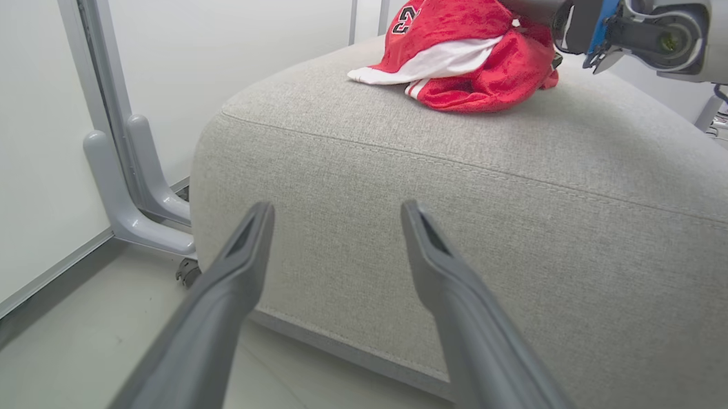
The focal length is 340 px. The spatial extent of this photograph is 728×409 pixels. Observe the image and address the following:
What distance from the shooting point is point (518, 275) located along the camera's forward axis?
0.850ft

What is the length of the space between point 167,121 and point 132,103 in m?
0.081

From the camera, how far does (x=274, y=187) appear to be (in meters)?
0.300

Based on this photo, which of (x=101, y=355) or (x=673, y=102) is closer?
(x=101, y=355)

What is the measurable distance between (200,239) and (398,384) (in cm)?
31.3

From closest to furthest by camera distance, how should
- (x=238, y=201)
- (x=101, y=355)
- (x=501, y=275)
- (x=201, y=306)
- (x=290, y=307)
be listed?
1. (x=201, y=306)
2. (x=501, y=275)
3. (x=238, y=201)
4. (x=290, y=307)
5. (x=101, y=355)

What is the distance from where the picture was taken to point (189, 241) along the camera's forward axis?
21.19 inches

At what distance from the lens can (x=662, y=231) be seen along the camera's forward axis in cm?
23.1

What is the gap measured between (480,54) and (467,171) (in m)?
0.114

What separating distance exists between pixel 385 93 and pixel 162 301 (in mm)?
469

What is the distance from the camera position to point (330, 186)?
28.5cm

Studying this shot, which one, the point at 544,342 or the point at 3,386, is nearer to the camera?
the point at 544,342

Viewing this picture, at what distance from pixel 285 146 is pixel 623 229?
266mm

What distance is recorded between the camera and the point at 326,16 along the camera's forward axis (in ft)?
3.600

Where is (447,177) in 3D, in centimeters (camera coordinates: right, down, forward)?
(6.4, -2.1, 26.2)

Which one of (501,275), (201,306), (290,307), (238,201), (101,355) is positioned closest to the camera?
(201,306)

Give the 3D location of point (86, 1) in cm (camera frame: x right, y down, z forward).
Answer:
(-37.1, -27.3, 40.0)

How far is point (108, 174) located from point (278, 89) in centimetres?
35.3

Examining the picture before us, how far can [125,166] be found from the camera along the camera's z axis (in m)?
0.534

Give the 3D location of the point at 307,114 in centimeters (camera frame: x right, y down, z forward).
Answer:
(-5.3, -8.4, 30.7)

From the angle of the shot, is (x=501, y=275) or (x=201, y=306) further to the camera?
(x=501, y=275)

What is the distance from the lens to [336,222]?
0.291 meters

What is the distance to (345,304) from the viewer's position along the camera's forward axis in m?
0.331
